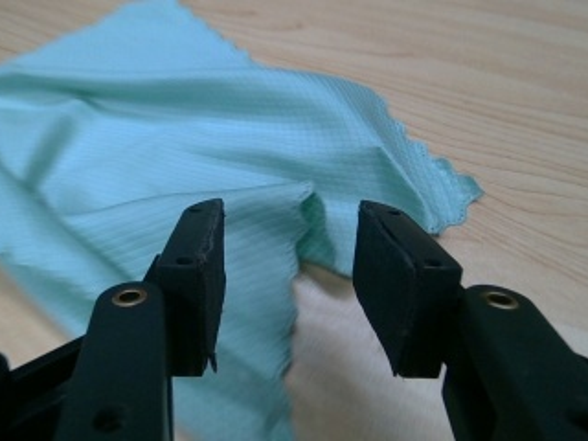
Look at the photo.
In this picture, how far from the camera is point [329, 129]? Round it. About 0.16 m.
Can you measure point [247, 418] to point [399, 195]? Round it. They're about 0.09 m apart.
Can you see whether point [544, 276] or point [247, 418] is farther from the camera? That's point [544, 276].
